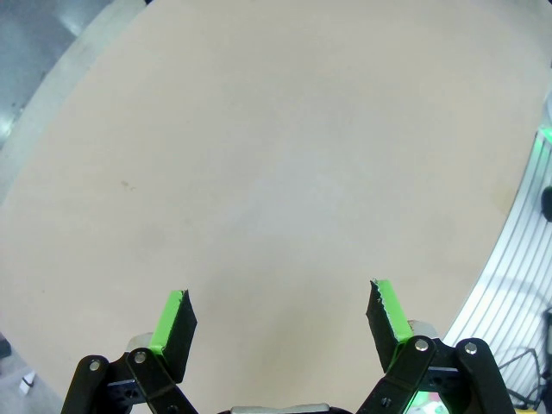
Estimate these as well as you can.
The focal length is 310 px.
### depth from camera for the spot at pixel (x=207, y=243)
roughly 34.9 cm

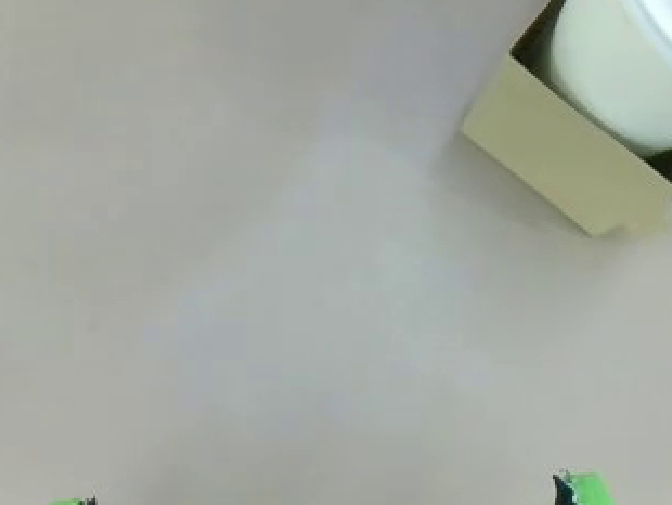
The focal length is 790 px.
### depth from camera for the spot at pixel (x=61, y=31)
roughly 36.9 cm

